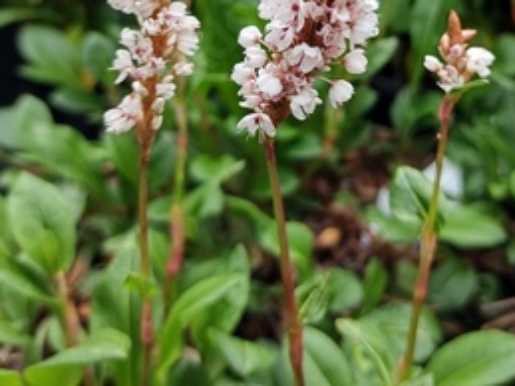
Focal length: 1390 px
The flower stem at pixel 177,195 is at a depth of 394 mm.
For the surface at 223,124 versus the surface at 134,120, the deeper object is the surface at 223,124.
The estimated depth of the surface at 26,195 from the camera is 401 mm.
